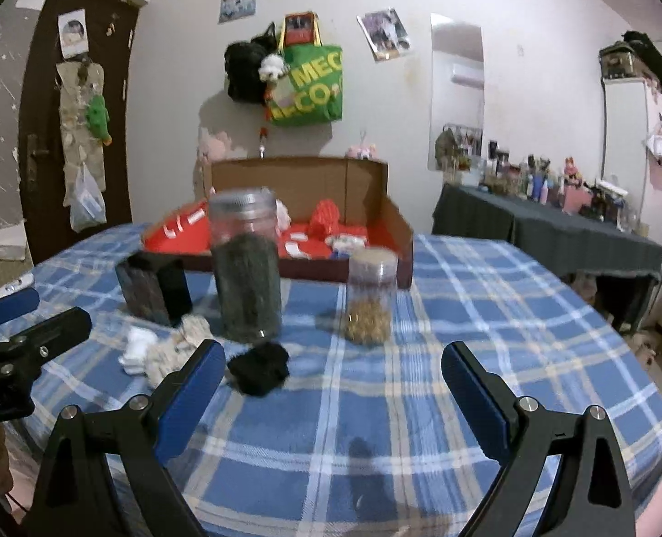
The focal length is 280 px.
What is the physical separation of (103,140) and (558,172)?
98.78 inches

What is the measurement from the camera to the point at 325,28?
1024mm

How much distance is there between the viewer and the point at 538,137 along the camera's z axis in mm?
1148

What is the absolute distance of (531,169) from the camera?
3.686 feet

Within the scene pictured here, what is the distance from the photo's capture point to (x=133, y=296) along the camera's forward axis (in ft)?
0.786

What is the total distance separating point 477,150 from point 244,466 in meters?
1.552

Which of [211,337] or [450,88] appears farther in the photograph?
[450,88]

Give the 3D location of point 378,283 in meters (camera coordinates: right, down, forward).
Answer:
(0.038, 0.012, 0.224)

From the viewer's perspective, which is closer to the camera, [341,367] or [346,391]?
[346,391]

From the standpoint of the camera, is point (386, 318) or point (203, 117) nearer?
point (386, 318)

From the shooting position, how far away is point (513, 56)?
970mm

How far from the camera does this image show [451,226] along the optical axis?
47.37 inches

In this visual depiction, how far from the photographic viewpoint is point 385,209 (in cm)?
49.1

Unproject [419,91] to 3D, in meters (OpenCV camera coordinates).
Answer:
(0.436, -0.872, 1.139)

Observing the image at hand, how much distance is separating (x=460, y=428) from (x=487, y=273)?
0.297 m

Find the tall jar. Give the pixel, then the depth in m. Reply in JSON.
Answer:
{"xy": [245, 266], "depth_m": 0.211}

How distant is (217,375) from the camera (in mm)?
101

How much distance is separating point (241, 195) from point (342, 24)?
1.421 m
